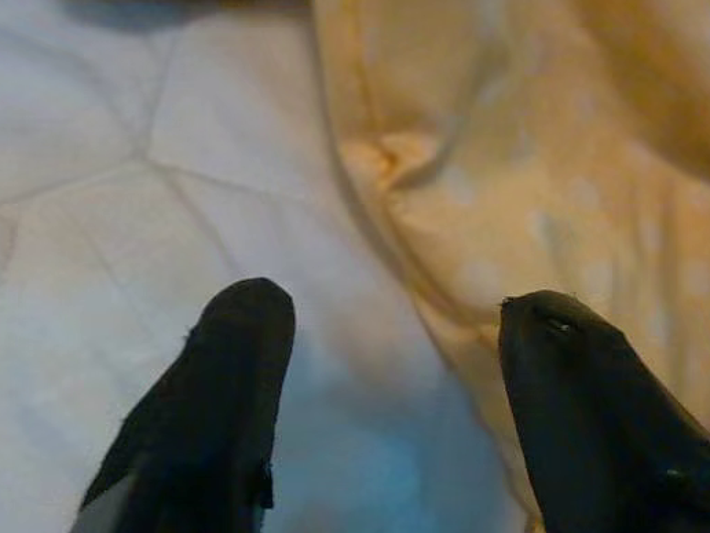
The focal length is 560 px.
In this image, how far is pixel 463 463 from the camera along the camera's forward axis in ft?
0.500

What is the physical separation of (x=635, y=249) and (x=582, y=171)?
0.029 m

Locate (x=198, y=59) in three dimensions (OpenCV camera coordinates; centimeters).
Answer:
(-4.7, -6.2, 16.9)

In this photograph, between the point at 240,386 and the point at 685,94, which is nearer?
the point at 240,386

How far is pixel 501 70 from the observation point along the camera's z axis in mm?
140

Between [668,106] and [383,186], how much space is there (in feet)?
0.300

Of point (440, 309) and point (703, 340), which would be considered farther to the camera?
point (703, 340)

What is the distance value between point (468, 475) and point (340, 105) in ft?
0.337

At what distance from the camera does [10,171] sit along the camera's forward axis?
0.474 ft

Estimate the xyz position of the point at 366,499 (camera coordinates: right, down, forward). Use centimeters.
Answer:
(0.3, 5.9, 14.1)

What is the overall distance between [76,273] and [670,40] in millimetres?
162

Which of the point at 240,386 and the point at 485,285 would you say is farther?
the point at 485,285

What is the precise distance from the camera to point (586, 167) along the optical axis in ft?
0.546

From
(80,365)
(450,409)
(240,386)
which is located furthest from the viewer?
(450,409)

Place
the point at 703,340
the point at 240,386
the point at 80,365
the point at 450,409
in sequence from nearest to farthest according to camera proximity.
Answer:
the point at 240,386
the point at 80,365
the point at 450,409
the point at 703,340

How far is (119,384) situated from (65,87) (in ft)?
0.288

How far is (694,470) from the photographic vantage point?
2.42 inches

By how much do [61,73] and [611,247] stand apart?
16.6 cm

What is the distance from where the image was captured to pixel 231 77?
0.168 m

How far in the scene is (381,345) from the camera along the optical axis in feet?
0.487

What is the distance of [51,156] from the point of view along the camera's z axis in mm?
148

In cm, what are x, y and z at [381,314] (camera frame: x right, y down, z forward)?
(0.7, 1.3, 15.0)

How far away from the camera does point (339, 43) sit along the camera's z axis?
11.2 centimetres
